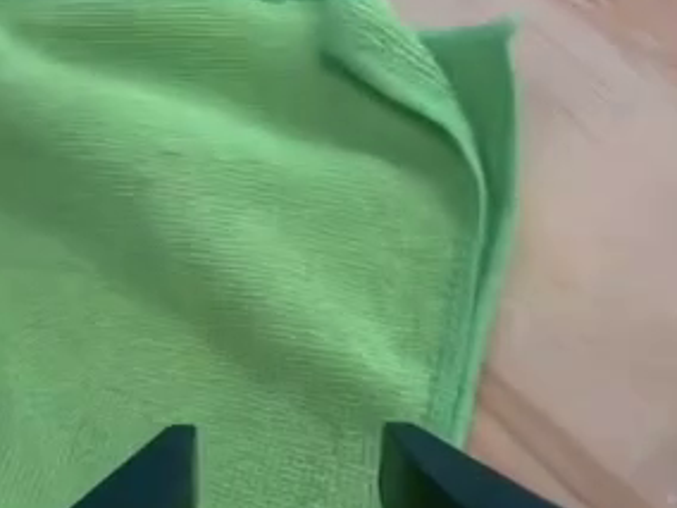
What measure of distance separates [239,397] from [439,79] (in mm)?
92

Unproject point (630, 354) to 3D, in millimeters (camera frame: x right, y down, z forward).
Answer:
(62, 22, 177)

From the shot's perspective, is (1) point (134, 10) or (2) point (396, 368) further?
(1) point (134, 10)

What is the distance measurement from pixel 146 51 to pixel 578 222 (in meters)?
0.122

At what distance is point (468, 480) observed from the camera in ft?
0.281

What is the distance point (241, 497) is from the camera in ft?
0.555

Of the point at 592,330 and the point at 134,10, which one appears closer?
the point at 592,330

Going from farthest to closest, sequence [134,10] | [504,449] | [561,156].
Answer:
[134,10] → [561,156] → [504,449]

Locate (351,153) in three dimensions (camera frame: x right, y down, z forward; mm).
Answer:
(2, -24, 198)

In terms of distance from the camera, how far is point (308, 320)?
0.181 metres

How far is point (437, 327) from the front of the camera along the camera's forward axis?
0.180 meters

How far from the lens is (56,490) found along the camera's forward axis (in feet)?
0.577

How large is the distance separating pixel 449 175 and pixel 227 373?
0.071 meters

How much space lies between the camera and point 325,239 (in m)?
0.190

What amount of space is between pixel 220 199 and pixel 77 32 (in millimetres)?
74

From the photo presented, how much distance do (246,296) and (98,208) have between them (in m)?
0.048

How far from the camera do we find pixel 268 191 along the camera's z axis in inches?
7.68

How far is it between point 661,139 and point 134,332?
0.133 m

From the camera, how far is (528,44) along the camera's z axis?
208 millimetres

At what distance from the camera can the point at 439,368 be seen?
17.6 cm

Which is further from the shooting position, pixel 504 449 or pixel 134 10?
pixel 134 10

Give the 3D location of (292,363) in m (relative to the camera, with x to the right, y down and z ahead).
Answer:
(-0.011, 0.026, 0.179)

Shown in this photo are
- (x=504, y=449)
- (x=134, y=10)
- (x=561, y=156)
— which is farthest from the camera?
(x=134, y=10)
